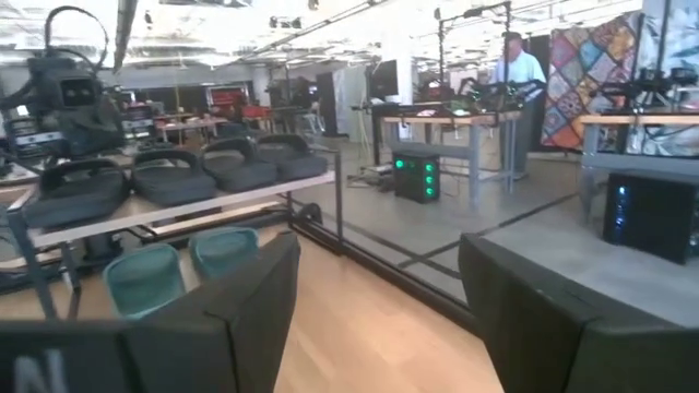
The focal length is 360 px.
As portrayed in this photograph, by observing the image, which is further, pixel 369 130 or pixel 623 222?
pixel 369 130

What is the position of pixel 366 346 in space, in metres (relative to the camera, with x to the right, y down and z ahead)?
(0.019, 0.166, 0.389)

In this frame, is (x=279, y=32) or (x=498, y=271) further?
(x=279, y=32)

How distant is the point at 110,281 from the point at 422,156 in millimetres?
3112

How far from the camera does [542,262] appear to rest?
2206mm

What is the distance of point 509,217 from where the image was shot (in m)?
2.956

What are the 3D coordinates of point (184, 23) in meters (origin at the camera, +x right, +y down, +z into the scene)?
(-1.922, -2.003, 4.112)

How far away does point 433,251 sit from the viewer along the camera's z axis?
97.21 inches

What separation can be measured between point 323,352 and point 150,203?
303 millimetres

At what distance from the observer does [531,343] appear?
0.236 feet

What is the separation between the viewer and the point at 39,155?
490 millimetres

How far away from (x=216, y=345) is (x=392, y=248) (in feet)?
8.392

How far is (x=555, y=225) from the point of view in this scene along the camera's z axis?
8.952ft

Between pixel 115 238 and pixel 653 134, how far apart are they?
3.247 m

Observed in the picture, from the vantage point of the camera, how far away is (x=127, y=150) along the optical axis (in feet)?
1.826

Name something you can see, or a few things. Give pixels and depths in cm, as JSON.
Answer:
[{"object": "person", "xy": [513, 66], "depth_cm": 344.2}, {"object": "shelf", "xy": [218, 202], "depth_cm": 48.6}]

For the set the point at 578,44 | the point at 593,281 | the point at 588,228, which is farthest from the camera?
the point at 578,44

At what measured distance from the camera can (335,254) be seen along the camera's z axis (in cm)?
61.9
